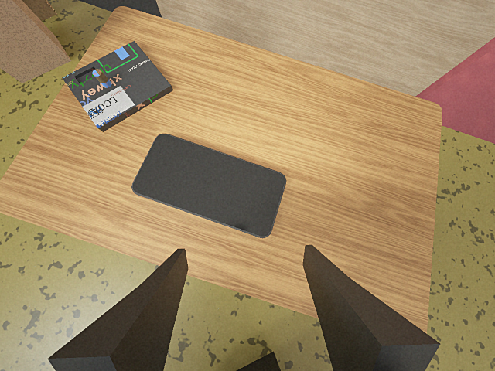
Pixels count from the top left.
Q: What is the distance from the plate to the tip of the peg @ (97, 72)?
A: Roughly 17 millimeters
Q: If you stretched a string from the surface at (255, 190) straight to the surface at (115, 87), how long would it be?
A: Roughly 203 millimeters
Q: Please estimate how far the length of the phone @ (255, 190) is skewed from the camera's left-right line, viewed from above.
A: Roughly 19°
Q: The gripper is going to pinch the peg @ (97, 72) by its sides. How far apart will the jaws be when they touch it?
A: Roughly 10 millimeters
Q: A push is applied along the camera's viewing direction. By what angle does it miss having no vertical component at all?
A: Roughly 76°
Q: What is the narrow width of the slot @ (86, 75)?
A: Roughly 13 millimeters
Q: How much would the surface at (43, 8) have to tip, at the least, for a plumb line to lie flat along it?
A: Roughly 11°
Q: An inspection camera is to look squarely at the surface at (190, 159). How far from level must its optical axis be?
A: Roughly 90°
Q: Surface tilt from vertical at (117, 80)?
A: Roughly 90°
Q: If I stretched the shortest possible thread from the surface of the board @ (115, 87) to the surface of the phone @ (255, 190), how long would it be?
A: Roughly 44 millimeters
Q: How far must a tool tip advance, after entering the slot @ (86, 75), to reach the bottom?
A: Roughly 4 millimeters
